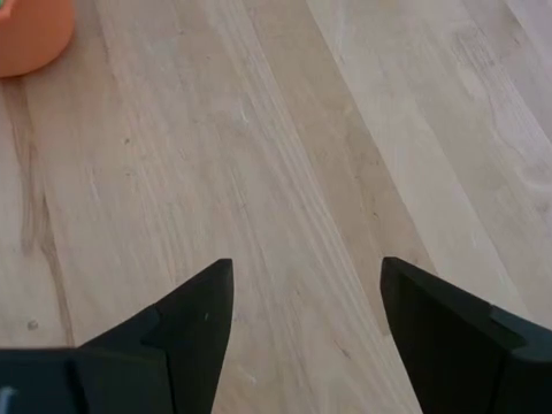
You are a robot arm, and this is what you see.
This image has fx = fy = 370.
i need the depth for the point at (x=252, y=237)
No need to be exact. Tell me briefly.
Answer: The camera is 19 centimeters from the point at (x=252, y=237).
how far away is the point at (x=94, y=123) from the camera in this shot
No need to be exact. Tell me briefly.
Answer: Maybe 19 centimeters.
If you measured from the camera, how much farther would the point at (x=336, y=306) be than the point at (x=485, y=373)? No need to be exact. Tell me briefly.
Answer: It's 13 centimeters farther away.
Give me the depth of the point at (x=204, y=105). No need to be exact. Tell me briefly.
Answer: Depth: 21 centimeters.
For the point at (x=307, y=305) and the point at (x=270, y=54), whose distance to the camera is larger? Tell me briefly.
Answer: My answer is the point at (x=270, y=54).
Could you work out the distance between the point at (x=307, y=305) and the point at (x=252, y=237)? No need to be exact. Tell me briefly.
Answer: My estimate is 4 centimeters.
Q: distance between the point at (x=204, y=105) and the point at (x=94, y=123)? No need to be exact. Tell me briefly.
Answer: About 6 centimeters apart.
